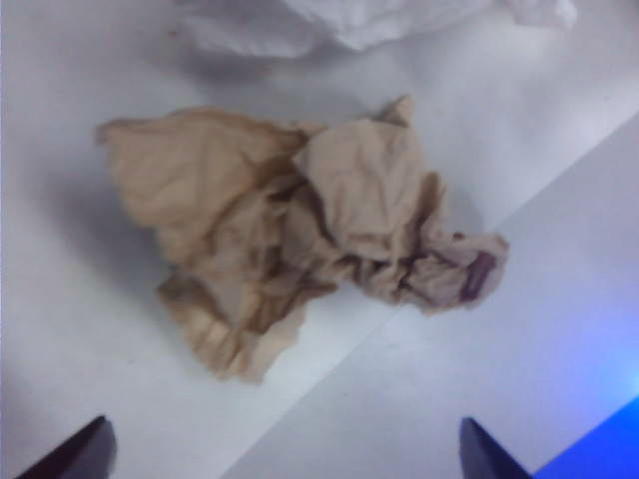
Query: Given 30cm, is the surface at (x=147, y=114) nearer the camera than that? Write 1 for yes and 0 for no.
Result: 1
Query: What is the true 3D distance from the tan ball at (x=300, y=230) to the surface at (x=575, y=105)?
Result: 10.2cm
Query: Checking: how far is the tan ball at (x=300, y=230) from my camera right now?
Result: 13.1cm
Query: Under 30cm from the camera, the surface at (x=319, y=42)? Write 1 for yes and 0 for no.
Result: 1
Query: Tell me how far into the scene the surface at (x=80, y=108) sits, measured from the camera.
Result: 14.9cm
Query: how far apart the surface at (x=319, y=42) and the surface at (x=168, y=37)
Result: 5.1cm
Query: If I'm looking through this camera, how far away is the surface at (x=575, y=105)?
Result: 15.1cm
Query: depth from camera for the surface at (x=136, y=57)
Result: 14.7cm
